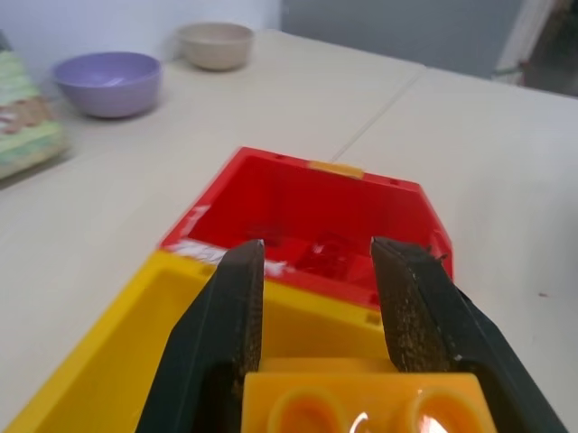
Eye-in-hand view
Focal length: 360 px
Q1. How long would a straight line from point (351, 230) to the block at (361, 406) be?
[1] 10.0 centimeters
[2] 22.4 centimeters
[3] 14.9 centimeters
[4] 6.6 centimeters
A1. [2]

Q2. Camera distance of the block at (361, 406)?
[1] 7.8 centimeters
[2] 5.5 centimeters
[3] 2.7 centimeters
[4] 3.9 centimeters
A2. [2]

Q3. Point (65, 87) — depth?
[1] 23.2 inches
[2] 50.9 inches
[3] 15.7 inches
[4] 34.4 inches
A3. [3]

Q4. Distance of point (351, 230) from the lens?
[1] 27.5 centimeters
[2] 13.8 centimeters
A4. [1]

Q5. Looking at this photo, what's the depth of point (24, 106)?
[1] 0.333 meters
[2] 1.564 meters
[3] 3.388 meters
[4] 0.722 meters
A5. [1]

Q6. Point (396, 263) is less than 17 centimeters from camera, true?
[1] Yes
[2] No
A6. [1]

